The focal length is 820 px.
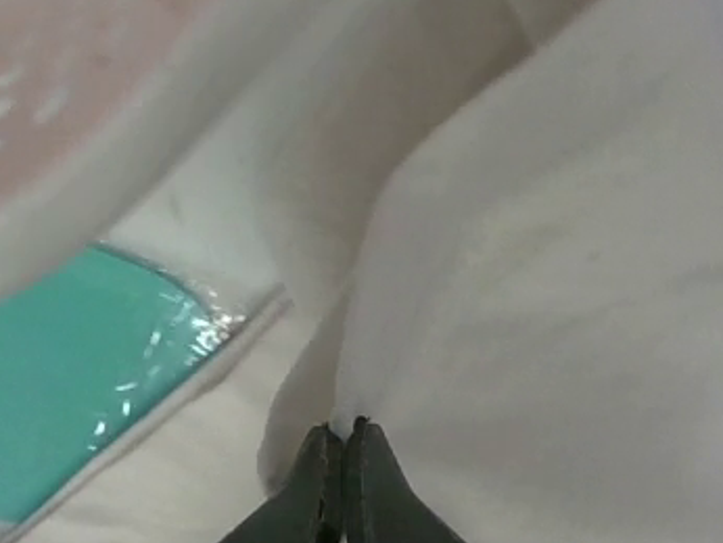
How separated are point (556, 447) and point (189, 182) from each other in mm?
121

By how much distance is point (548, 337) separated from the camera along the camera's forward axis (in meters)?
0.21

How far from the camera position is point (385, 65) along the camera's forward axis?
0.585 feet

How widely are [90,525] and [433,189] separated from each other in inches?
4.98

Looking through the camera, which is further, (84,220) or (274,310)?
(274,310)

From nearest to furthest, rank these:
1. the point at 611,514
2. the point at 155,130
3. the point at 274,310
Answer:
the point at 155,130 → the point at 274,310 → the point at 611,514

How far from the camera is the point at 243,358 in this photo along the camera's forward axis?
0.659ft

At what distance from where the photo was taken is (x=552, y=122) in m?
0.19

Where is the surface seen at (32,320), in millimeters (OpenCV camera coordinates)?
(-76, 11, 189)

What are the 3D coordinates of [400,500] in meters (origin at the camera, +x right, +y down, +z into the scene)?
(0.005, 0.029, 0.103)

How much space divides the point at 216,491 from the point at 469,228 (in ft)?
0.32

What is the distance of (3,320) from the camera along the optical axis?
187 mm

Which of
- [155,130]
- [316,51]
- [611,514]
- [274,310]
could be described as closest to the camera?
[155,130]

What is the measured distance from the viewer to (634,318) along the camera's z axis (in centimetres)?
21.3

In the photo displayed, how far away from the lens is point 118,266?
186 millimetres

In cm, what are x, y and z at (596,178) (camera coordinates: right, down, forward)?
(5.5, -2.2, 19.6)

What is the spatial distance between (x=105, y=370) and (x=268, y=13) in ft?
0.43

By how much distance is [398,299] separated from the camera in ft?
0.64

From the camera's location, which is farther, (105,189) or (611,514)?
(611,514)

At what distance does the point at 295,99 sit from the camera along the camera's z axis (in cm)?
17.8

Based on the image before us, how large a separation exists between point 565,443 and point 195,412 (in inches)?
3.95

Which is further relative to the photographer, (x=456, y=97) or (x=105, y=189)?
(x=456, y=97)

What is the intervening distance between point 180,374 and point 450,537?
0.403ft
